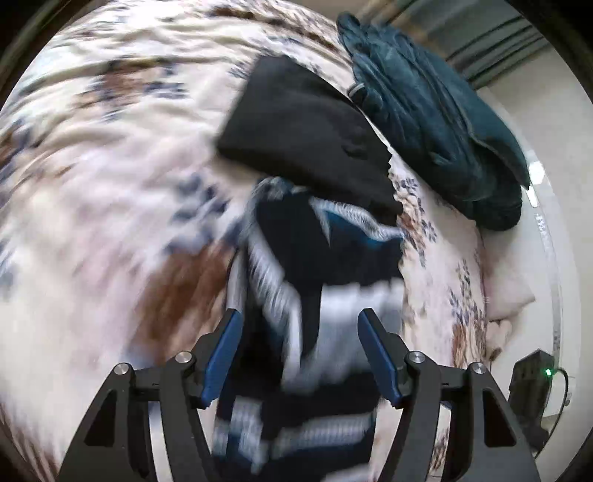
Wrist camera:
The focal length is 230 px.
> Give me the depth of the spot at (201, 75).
Close to 25.0 centimetres.
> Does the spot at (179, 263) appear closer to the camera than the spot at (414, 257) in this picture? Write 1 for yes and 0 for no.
1
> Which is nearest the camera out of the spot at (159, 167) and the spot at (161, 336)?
The spot at (161, 336), I think.
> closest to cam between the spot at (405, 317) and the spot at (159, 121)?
The spot at (159, 121), I think.
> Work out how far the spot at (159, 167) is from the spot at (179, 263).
10.8 centimetres or so.
